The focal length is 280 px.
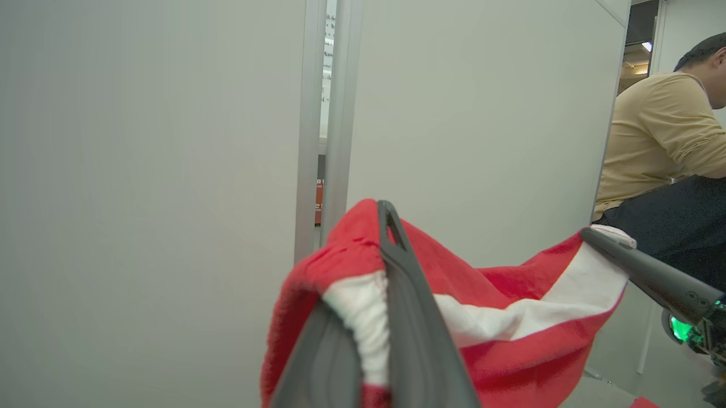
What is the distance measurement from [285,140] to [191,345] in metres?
0.308

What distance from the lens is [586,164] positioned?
805 mm

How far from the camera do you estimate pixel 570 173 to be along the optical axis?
773 millimetres

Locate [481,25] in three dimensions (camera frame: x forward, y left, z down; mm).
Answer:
(517, -223, -316)

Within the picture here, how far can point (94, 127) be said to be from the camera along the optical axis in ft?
0.931

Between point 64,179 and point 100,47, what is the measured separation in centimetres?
14.4

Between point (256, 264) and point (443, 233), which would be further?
point (443, 233)

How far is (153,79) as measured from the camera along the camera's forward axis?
30.1cm

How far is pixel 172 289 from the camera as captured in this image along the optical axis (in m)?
0.347

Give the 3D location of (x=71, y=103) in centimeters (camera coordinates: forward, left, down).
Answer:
(27.1, 30.0, -9.2)

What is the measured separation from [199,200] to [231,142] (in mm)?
83

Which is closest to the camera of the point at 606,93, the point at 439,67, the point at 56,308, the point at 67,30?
the point at 67,30

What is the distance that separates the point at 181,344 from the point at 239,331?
0.074 m

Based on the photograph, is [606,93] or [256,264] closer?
[256,264]

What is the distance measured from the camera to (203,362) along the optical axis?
0.381 meters

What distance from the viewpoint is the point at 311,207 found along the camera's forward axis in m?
0.418

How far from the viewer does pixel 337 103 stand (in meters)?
0.411

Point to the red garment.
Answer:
[511, 351]
